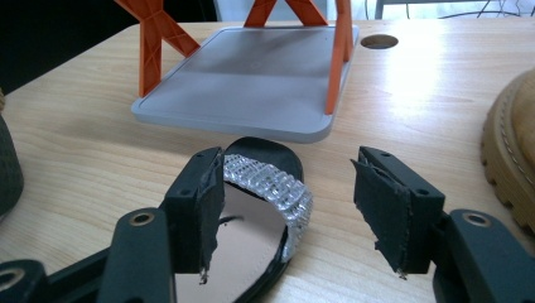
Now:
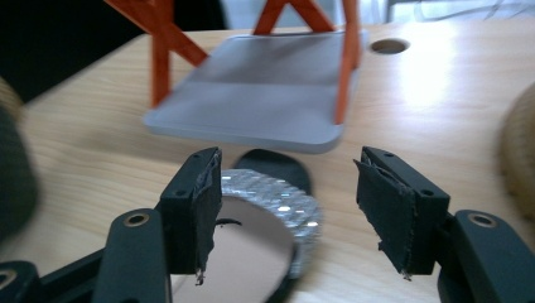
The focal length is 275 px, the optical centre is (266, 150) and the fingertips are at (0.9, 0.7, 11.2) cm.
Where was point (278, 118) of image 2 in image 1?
[268, 107]
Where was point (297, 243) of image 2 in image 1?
[287, 226]
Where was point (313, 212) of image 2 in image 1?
[303, 198]
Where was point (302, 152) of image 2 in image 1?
[292, 141]
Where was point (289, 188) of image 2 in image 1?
[278, 173]
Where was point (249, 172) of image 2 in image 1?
[239, 158]
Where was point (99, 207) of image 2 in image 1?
[84, 195]
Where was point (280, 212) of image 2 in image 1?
[271, 195]
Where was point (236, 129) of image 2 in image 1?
[226, 118]
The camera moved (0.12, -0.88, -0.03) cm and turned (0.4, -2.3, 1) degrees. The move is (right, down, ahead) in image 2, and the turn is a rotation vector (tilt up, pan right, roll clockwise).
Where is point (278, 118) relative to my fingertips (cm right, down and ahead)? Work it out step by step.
Match in image 1: (268, 107)
Lens distortion: small
Without the rotation = (268, 107) rotated by (-0.4, 2.3, -1) degrees = (278, 109)
Shift in y = 109 - 118 = -9 px, too small to triangulate
Estimated depth: about 29.2 cm
Right of the camera = (x - centre x) * depth / focal length = (278 - 266) * 29.2 / 275 = 1.3 cm
Down from the camera = (y - centre y) * depth / focal length = (118 - 150) * 29.2 / 275 = -3.4 cm
Offset = (right, down, depth) - fingertips = (1.3, -3.4, 29.2) - (0.9, 0.7, 11.2) = (0.4, -4.1, 18.0) cm
Between the fingers? no
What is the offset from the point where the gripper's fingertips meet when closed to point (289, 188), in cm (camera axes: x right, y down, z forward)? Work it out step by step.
Match in image 1: (278, 173)
Lens distortion: small
Without the rotation = (278, 173) rotated by (-0.4, 2.3, -1) degrees = (290, 175)
Shift in y = 175 - 188 = -13 px
Pixels from centre = 175 - 150 = 25 px
Depth = (focal length * move down - pixels from centre * move ahead) / shift = (275 * (-0.88) - 25 * (-0.03)) / (-13) = (-242 - (-0.75)) / (-13) = -241.25 / (-13) = 18.6 cm
Right of the camera = (x - centre x) * depth / focal length = (289 - 266) * 18.6 / 275 = 1.6 cm
Down from the camera = (y - centre y) * depth / focal length = (188 - 150) * 18.6 / 275 = 2.6 cm
Offset = (right, down, depth) - fingertips = (1.6, 2.6, 18.6) - (0.9, 0.7, 11.2) = (0.7, 1.9, 7.4) cm
Between the fingers? no
